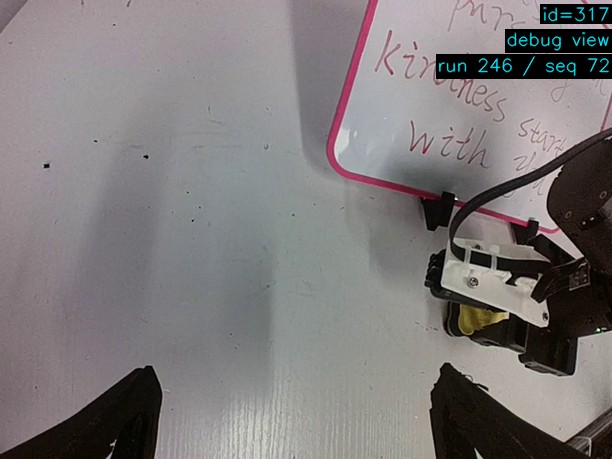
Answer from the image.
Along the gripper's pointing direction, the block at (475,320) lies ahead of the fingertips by 12.4 centimetres.
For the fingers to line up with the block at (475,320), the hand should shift 15.4 centimetres right.
